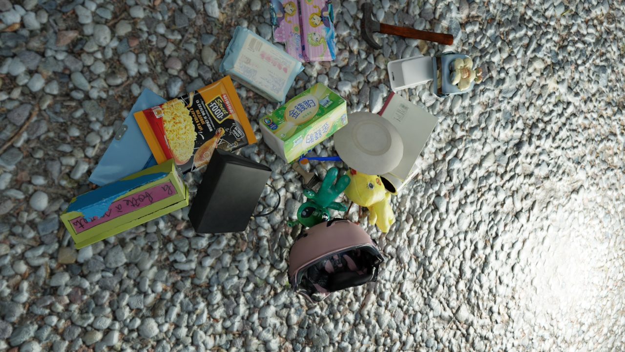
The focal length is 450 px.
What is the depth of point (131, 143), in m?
0.952
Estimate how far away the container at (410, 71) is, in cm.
122.8
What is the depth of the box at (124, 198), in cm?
88.3
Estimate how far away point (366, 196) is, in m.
1.123
